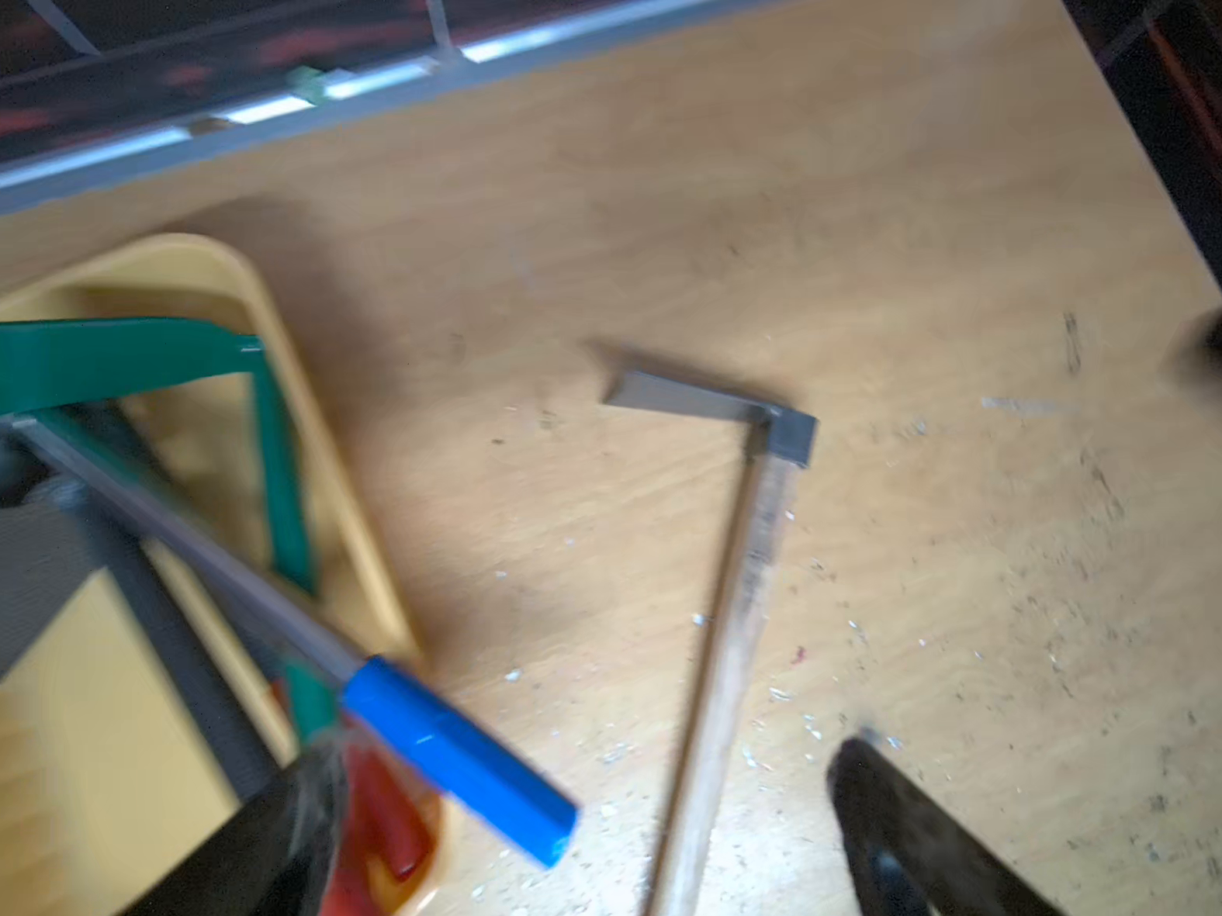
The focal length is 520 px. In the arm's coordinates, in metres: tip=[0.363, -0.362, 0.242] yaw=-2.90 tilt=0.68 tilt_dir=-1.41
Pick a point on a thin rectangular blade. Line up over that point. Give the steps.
Thin rectangular blade: at (685, 401)
Going straight down, the gripper lands at: (553, 642)
Gap right in the picture ≈ 0.084 m
Gap up in the picture ≈ 0.140 m
Picture right, in the arm's axes = (cos(yaw), sin(yaw)) = (cos(-2.90), sin(-2.90)) = (-0.971, -0.239)
Picture up, in the arm's axes = (-sin(yaw), cos(yaw)) = (0.239, -0.971)
Move = gap right × picture right + gap up × picture up = 0.084 × (-0.971, -0.239) + 0.140 × (0.239, -0.971) = (-0.048, -0.156) m
Target = tip + move = (0.363, -0.362) + (-0.048, -0.156) = (0.315, -0.518) m
Length of the move = √((-0.048)² + (-0.156)²) = 0.163 m
Lined up before moving (within 0.02 m)? 0.163 ≥ 0.02, so no
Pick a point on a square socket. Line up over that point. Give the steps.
Square socket: at (794, 440)
Going straight down, the gripper lands at: (553, 642)
Gap right in the picture ≈ 0.144 m
Gap up in the picture ≈ 0.111 m
Picture right, in the arm's axes = (cos(yaw), sin(yaw)) = (cos(-2.90), sin(-2.90)) = (-0.971, -0.239)
Picture up, in the arm's axes = (-sin(yaw), cos(yaw)) = (0.239, -0.971)
Move = gap right × picture right + gap up × picture up = 0.144 × (-0.971, -0.239) + 0.111 × (0.239, -0.971) = (-0.113, -0.142) m
Target = tip + move = (0.363, -0.362) + (-0.113, -0.142) = (0.250, -0.504) m
Length of the move = √((-0.113)² + (-0.142)²) = 0.181 m
Lined up before moving (within 0.02 m)? 0.181 ≥ 0.02, so no
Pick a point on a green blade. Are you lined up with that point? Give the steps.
Green blade: at (95, 362)
Going straight down, the gripper lands at: (553, 642)
Gap right in the picture ≈ -0.243 m
Gap up in the picture ≈ 0.140 m
Picture right, in the arm's axes = (cos(yaw), sin(yaw)) = (cos(-2.90), sin(-2.90)) = (-0.971, -0.239)
Picture up, in the arm's axes = (-sin(yaw), cos(yaw)) = (0.239, -0.971)
Move = gap right × picture right + gap up × picture up = -0.243 × (-0.971, -0.239) + 0.140 × (0.239, -0.971) = (0.269, -0.078) m
Target = tip + move = (0.363, -0.362) + (0.269, -0.078) = (0.632, -0.440) m
Length of the move = √(0.269² + (-0.078)²) = 0.280 m
Lined up (within 0.02 m)? 0.280 ≥ 0.02, so no
